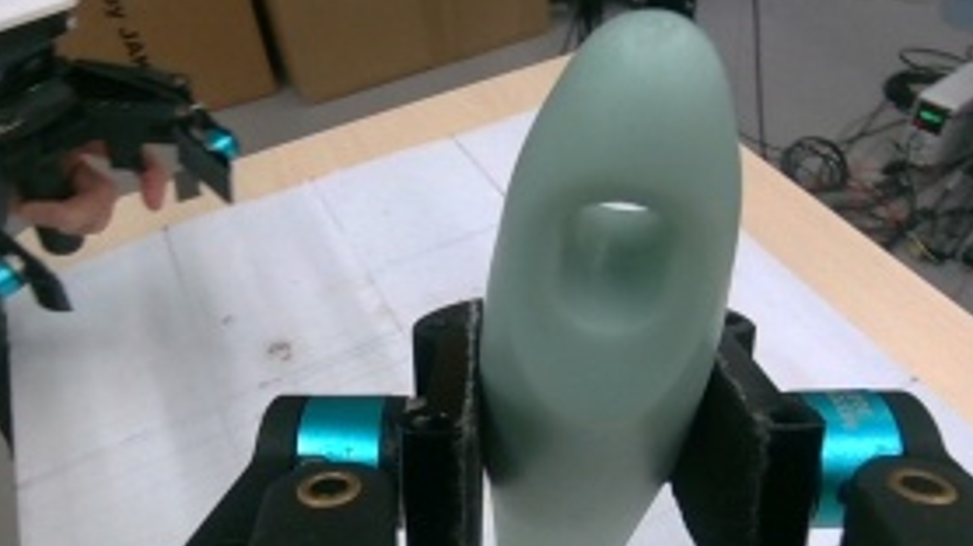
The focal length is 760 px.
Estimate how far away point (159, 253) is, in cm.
58.7
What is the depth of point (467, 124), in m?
0.718
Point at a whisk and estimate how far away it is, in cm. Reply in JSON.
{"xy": [617, 236], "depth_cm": 7.5}
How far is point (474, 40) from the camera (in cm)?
210.1
